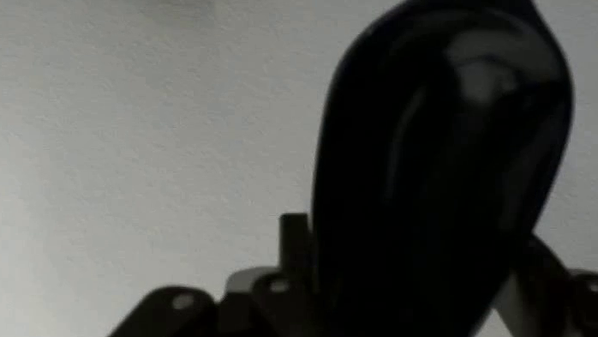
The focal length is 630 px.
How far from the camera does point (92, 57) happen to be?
0.576m

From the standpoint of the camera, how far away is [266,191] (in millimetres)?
547

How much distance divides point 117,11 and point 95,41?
3.6 centimetres

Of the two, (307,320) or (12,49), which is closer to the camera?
(307,320)

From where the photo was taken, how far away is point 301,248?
143mm

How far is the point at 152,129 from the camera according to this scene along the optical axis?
56.1 cm

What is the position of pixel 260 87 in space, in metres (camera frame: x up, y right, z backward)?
(0.074, -0.036, -0.573)

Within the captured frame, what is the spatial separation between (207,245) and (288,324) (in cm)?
43.5

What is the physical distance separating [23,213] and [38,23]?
0.178m

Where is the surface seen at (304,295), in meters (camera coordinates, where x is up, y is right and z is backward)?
(-0.024, 0.001, -0.121)

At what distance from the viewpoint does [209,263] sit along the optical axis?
0.532 meters

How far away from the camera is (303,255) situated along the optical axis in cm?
14.0

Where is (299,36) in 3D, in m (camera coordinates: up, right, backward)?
(0.123, 0.000, -0.587)

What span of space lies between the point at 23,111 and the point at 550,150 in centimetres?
52.6

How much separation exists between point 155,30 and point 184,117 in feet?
0.295

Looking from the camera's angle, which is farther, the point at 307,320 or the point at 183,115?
the point at 183,115

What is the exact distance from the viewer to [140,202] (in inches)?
21.43

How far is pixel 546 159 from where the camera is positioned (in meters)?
0.130

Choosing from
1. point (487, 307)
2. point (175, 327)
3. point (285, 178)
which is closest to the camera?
point (175, 327)

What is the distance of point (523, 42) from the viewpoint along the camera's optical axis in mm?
123

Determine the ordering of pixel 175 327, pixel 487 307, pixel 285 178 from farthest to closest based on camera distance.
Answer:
1. pixel 285 178
2. pixel 487 307
3. pixel 175 327

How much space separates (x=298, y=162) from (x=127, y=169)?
0.151m

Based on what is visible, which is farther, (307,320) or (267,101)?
(267,101)
